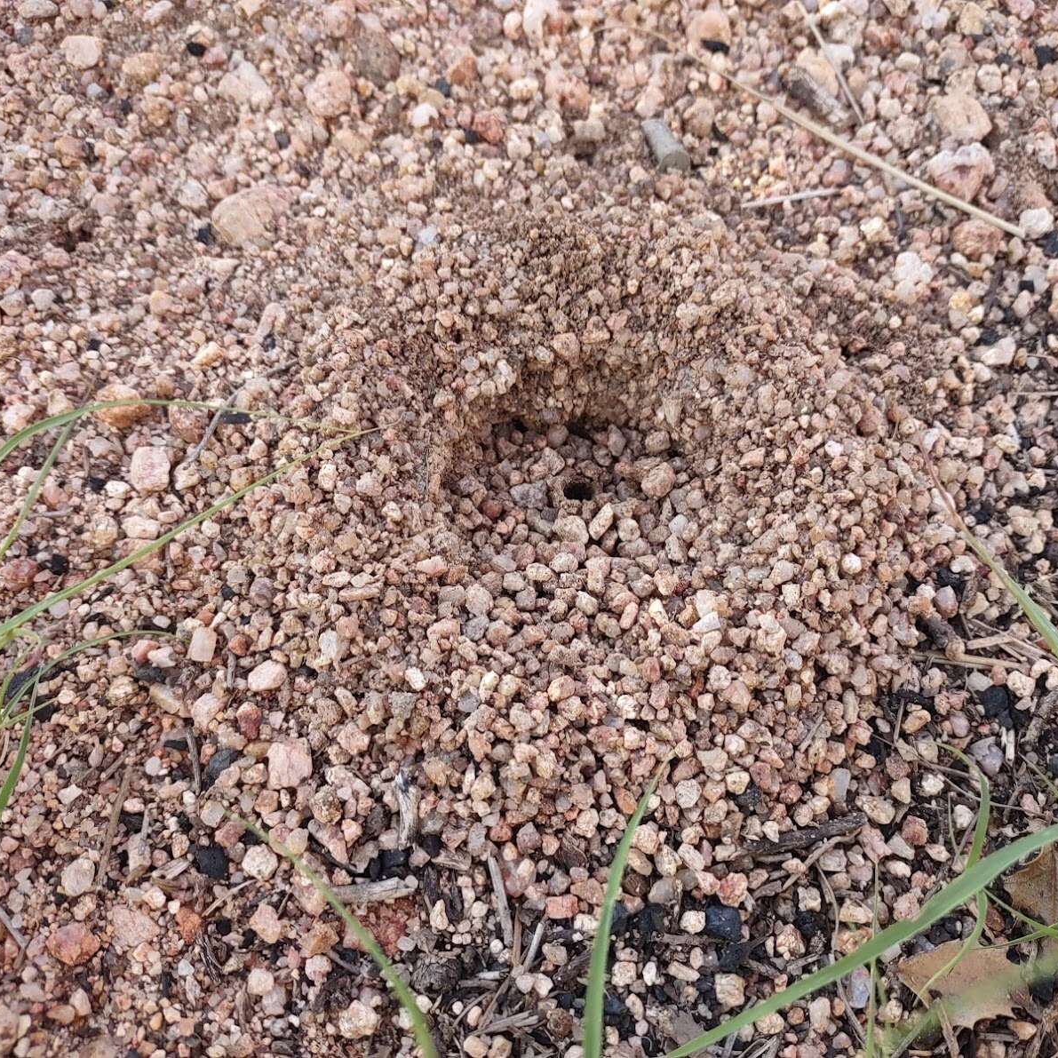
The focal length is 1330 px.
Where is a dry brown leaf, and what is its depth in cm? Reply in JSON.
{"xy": [966, 982], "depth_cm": 27.2}
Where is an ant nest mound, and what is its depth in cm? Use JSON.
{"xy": [631, 518], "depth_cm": 31.8}
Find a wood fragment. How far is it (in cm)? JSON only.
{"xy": [827, 133], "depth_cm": 35.0}
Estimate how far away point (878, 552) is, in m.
0.300
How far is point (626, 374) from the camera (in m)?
0.332
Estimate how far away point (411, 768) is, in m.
0.282
